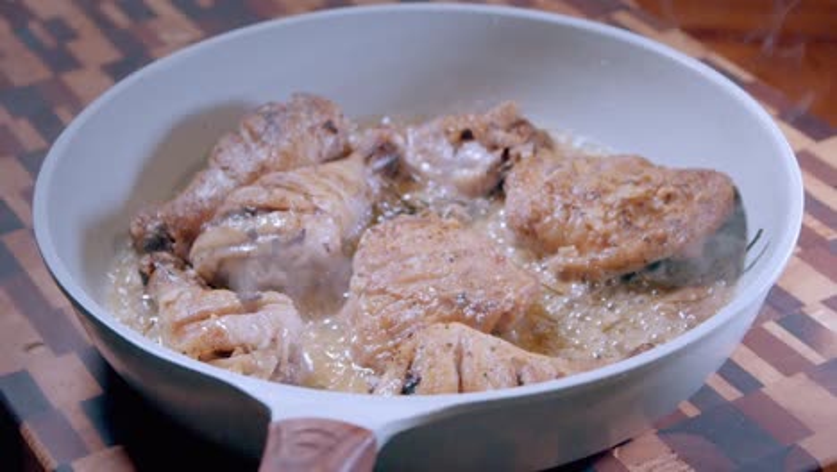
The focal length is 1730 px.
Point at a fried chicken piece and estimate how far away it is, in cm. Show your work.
Position in the image: (612, 211)
Endpoints: (507, 211), (732, 211)
Span in pixels = 732 - 507 = 225 px
Physical span ~ 9.5 cm
Distance = focal length * physical span / span in pixels = 1730 * 9.5 / 225 = 73.0 cm
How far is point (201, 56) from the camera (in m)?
0.791
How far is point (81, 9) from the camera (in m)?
0.927
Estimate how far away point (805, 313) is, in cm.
72.5
